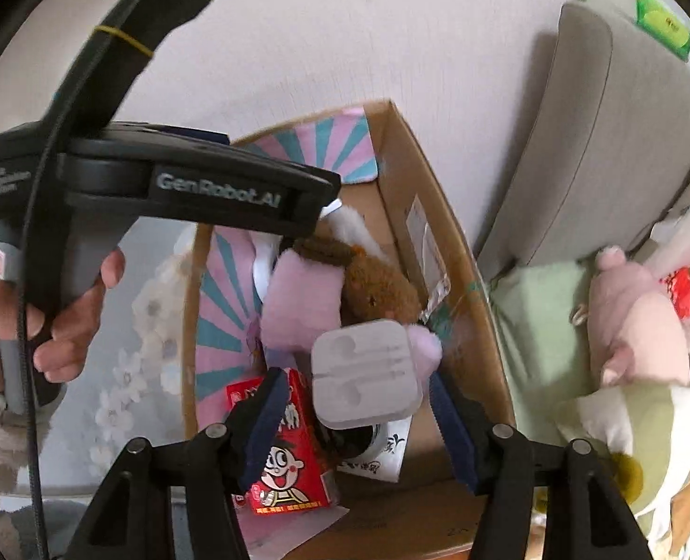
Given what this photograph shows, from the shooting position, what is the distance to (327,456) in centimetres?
14.4

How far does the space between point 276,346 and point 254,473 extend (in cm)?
10.9

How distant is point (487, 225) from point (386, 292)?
0.43 meters

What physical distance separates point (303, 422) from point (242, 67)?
1.254 feet

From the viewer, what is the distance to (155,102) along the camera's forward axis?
0.912 ft

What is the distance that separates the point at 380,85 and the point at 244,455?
39.8 centimetres

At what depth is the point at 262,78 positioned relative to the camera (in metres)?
0.29

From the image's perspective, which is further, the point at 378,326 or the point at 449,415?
the point at 378,326

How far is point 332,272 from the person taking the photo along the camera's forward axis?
19.3 centimetres

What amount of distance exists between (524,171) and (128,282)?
585 millimetres

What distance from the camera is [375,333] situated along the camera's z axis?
13.5 centimetres

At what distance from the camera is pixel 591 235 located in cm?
33.3

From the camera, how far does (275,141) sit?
23.5cm

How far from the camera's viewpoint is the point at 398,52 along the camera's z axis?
26.7cm

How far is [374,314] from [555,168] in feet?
1.01

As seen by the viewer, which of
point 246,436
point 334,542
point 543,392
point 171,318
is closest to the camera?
point 246,436

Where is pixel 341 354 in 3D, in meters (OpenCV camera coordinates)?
(-0.002, 0.035, 0.135)

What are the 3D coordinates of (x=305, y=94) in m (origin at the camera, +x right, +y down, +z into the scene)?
(-0.055, -0.249, 0.327)

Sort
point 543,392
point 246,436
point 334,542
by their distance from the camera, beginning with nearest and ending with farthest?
point 246,436 → point 334,542 → point 543,392

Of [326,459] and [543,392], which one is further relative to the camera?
[543,392]

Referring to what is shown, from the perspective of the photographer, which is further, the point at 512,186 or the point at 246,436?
the point at 512,186

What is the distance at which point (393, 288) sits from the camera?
18.5 centimetres

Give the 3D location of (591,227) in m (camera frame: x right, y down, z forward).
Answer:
(0.372, -0.089, 0.315)
